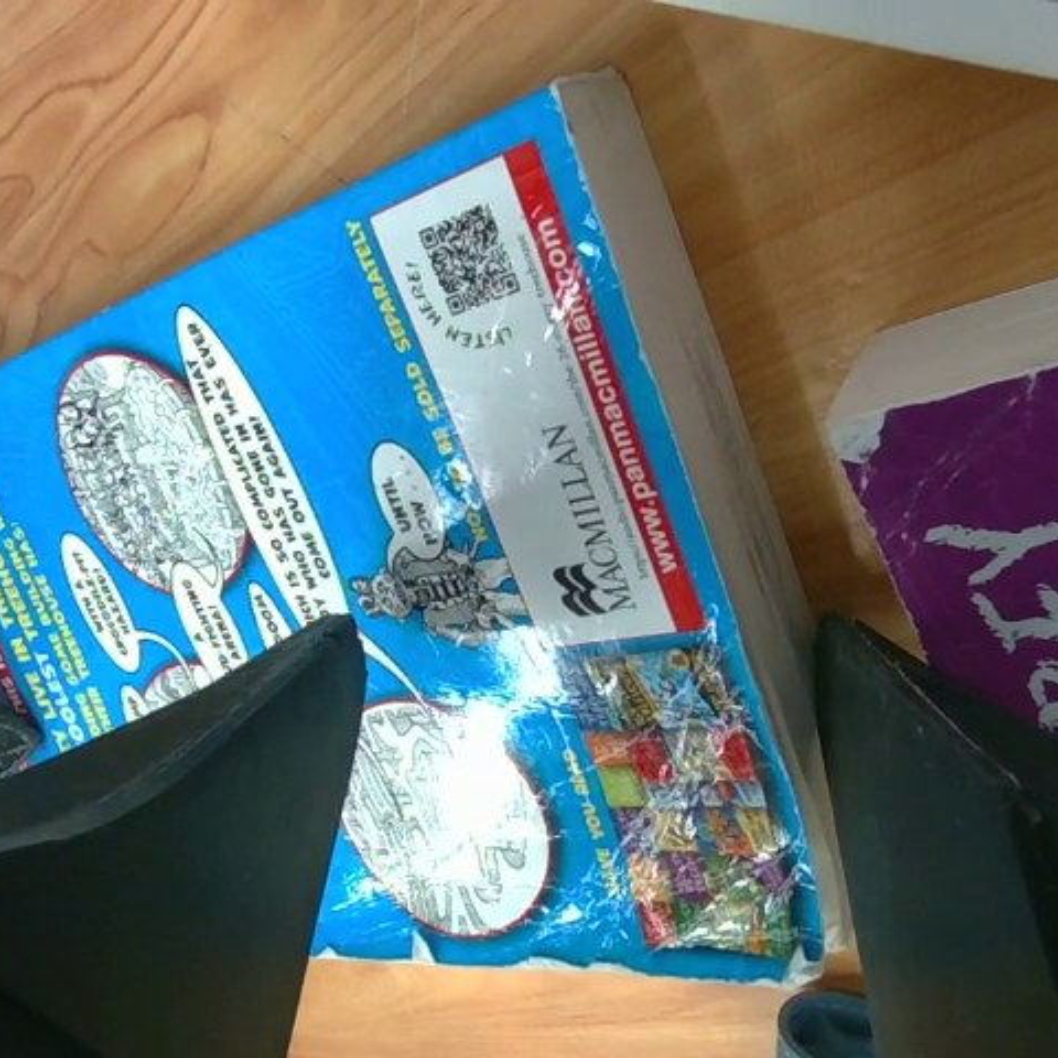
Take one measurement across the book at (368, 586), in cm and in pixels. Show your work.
Real span ≈ 12.8 cm
Opposite edges: (229, 248), (524, 961)
Apparent span = √((524 - 229)² + (961 - 248)²) = 772 px
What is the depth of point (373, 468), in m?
0.143
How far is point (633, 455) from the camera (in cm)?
12.3
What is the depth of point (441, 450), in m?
0.136
